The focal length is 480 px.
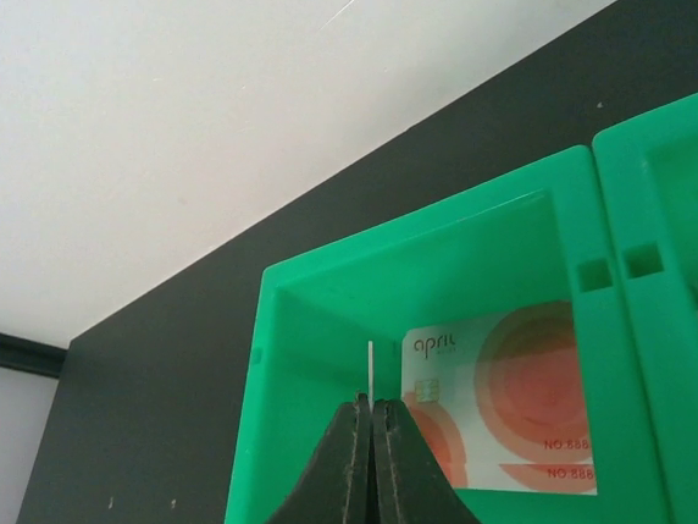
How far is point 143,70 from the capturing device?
0.263 metres

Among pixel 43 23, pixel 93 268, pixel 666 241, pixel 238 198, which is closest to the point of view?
pixel 666 241

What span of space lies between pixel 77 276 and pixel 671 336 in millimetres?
473

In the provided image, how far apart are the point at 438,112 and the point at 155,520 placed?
12.15 inches

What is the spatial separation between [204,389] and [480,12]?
0.924 feet

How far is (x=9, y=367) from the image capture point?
0.546m

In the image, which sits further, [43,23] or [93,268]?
[93,268]

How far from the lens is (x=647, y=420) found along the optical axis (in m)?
0.082

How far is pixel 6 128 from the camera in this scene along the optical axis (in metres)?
0.296

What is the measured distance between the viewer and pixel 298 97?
0.279 meters

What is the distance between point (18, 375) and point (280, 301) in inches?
21.28

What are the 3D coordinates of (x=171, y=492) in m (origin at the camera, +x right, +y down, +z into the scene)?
(-0.114, 0.148, 0.305)

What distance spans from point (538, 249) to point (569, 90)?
0.118m

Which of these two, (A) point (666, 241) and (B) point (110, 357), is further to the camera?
(B) point (110, 357)

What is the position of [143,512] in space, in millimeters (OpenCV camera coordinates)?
(-137, 167, 318)

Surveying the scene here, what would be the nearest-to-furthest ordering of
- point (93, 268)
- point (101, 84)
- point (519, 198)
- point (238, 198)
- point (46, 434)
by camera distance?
point (519, 198) → point (101, 84) → point (238, 198) → point (93, 268) → point (46, 434)

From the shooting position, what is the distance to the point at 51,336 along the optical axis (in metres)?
0.553

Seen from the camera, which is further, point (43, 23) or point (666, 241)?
point (43, 23)

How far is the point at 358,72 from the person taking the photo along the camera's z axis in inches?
10.42

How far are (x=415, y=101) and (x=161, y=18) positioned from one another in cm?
14.1

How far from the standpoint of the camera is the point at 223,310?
1.144 ft

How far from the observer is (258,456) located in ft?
0.493

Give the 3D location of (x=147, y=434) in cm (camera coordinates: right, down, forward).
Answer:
(-15.0, 12.8, 35.5)
